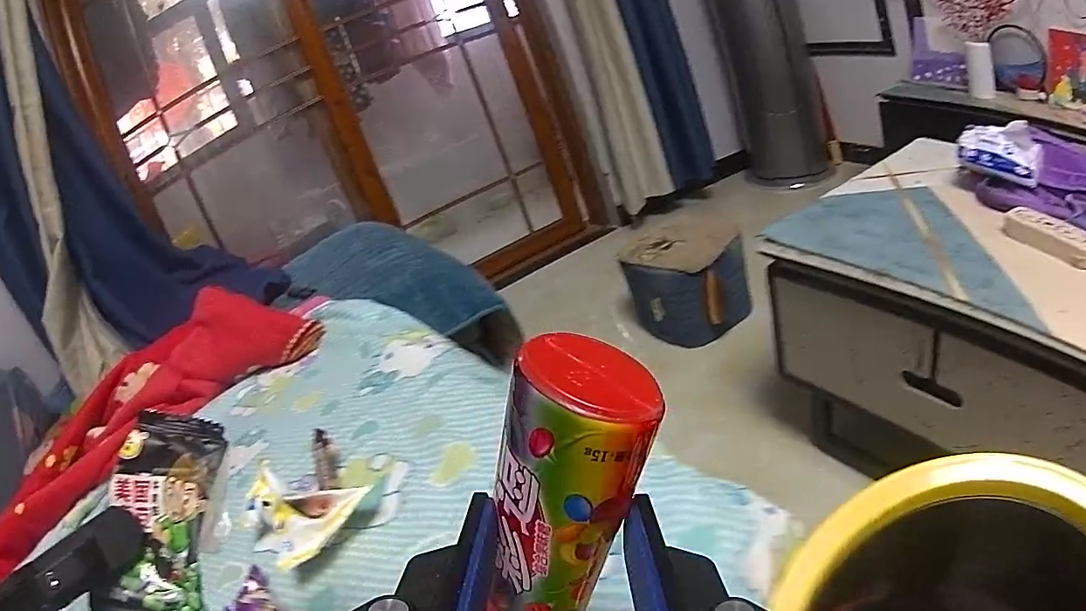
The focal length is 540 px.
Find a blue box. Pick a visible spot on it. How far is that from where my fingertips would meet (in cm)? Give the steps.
Where the fingertips would meet: pixel (565, 527), depth ≈ 12.9 cm
Blue box: pixel (687, 282), depth ≈ 123.2 cm
Ahead = object depth - fingertip depth = 123.2 - 12.9 = 110.3 cm
Right of the fingertips ≈ 29.8 cm
Down from the fingertips ≈ -26.6 cm
Distance = √(ahead² + right² + down²) = √(110.3² + 29.8² + (-26.6)²) = 117.3 cm
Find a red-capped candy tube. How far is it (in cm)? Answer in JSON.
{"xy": [573, 496], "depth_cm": 10.6}
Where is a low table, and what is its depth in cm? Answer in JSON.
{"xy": [1001, 304], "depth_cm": 47.4}
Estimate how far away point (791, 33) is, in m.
1.695
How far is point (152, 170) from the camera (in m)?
1.365
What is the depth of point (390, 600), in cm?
8.0
